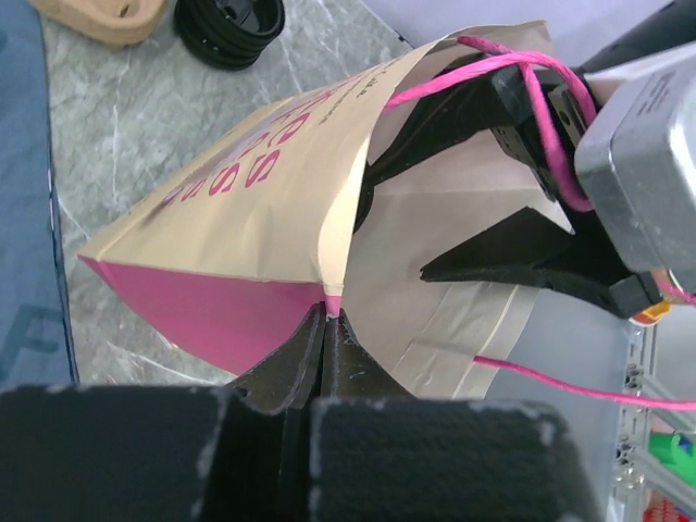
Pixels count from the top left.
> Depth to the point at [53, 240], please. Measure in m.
The depth is 0.337m.
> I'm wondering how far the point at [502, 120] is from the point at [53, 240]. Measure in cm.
Somewhere around 34.6cm.
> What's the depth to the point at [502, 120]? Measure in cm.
Approximately 15.2cm.
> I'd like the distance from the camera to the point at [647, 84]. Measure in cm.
I'd say 10.9cm.
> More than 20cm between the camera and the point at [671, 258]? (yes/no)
no
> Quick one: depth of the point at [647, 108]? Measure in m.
That's 0.099m.
